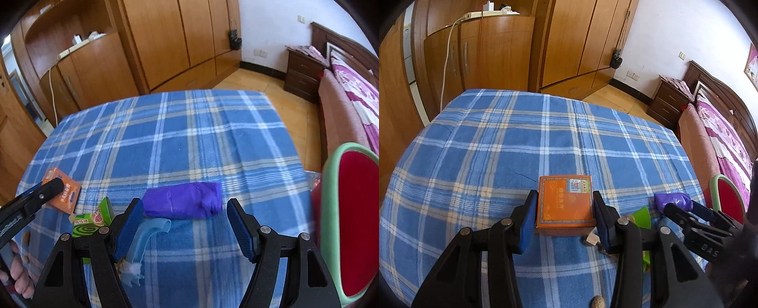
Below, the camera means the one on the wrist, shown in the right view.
What gripper opening do I need for the orange box located at (565, 203) (cm)?
4.1
Determine whether the orange box located at (565, 203) or the blue plaid cloth located at (521, 142) is closer to the camera.
orange box
what is distance between the orange box located at (565, 203) and the blue plaid cloth located at (521, 142)
Report lengths in cm.
12.8
